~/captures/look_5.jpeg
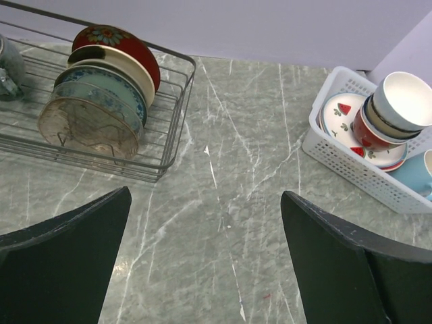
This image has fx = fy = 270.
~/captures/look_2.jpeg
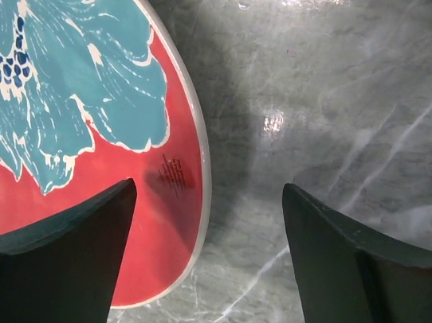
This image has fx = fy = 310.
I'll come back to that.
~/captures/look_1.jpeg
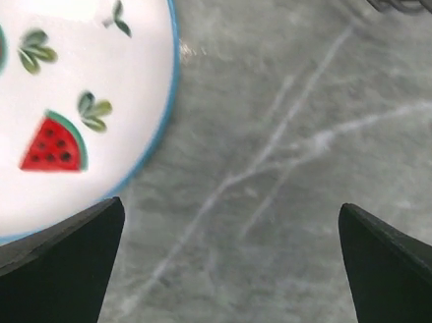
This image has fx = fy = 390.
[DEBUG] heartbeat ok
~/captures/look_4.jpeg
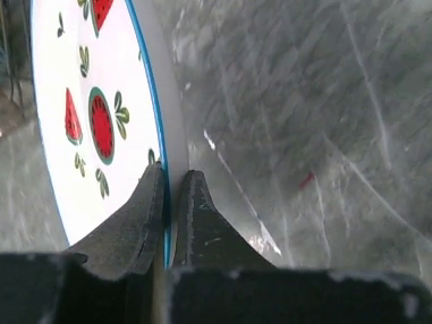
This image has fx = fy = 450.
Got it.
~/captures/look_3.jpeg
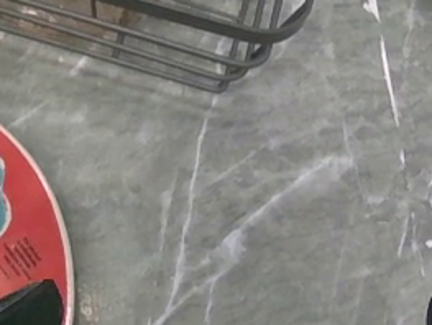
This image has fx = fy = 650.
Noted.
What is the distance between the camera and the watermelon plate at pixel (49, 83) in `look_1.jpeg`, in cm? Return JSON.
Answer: {"value_cm": 21.6}
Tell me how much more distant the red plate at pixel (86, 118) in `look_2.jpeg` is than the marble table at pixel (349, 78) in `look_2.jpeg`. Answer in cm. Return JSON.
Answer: {"value_cm": 3.9}
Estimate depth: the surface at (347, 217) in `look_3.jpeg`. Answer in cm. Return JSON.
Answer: {"value_cm": 37.1}
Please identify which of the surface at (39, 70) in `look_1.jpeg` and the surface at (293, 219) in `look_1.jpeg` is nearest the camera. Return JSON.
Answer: {"value": "surface at (39, 70) in `look_1.jpeg`"}
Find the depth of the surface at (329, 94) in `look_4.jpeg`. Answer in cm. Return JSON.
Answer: {"value_cm": 30.4}
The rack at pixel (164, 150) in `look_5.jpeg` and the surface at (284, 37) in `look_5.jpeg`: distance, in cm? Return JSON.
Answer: {"value_cm": 44.9}
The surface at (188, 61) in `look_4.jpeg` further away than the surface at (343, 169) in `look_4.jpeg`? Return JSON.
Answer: {"value": true}
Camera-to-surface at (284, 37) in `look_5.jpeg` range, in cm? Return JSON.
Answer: {"value_cm": 69.0}
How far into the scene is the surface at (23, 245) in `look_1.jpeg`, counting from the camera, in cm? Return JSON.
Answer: {"value_cm": 9.9}
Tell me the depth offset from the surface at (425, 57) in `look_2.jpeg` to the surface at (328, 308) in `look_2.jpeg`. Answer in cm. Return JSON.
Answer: {"value_cm": -2.5}
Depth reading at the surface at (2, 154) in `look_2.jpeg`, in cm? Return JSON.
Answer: {"value_cm": 20.7}
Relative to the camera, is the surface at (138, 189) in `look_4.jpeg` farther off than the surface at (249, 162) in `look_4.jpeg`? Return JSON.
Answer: {"value": false}
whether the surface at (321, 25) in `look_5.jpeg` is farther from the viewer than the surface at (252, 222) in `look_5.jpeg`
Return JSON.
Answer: {"value": true}
